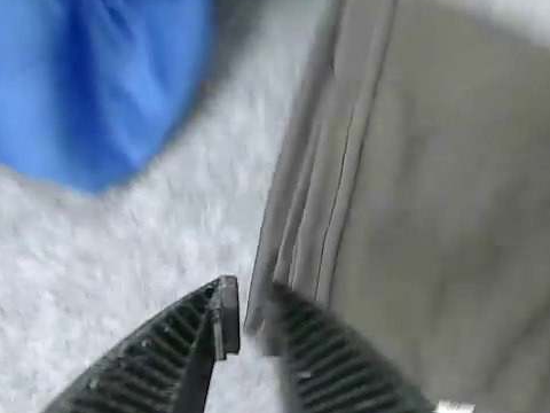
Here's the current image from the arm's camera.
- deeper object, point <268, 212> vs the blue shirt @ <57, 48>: point <268, 212>
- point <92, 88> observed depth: 20.0 cm
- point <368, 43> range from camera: 21.6 cm
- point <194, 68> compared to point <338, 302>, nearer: point <194, 68>
